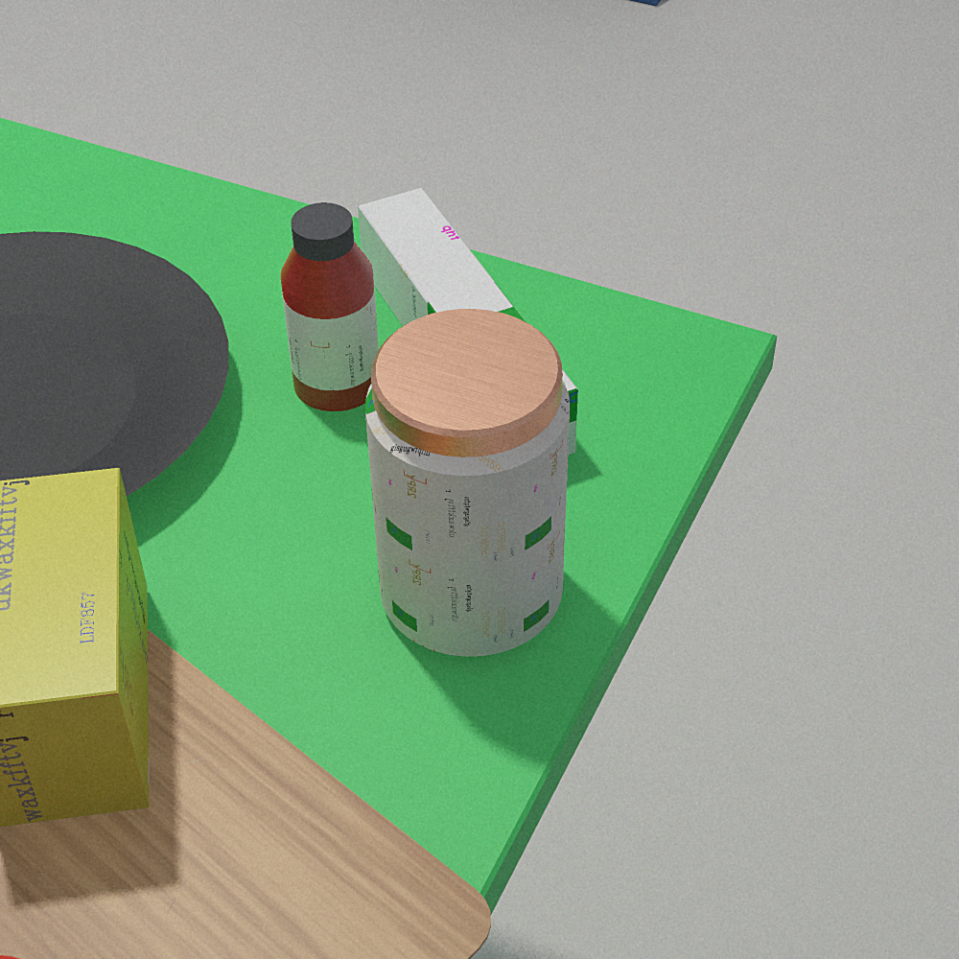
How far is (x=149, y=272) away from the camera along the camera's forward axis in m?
0.92

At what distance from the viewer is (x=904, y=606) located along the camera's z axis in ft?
5.27

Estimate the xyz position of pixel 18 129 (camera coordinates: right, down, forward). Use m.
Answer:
(-0.292, -0.222, 1.052)

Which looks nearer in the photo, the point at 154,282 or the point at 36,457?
the point at 36,457

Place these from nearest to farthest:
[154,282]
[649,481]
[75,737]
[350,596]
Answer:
1. [75,737]
2. [350,596]
3. [649,481]
4. [154,282]

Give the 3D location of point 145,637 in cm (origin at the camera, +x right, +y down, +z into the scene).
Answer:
(-15.1, 7.1, 74.8)

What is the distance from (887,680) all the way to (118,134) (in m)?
1.25

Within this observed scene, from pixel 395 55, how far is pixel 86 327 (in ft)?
4.93

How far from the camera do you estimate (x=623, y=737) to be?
150.2cm

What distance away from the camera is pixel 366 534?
805 millimetres

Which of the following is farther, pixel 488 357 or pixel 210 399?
pixel 210 399

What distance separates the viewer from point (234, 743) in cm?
71.6

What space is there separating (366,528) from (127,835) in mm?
196

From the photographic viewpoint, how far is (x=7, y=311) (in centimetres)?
91.5

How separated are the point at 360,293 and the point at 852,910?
0.81m

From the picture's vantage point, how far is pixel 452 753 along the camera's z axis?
71.4 centimetres

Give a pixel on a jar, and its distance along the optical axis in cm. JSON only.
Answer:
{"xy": [469, 479], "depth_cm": 66.3}

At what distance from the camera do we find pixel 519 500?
680mm
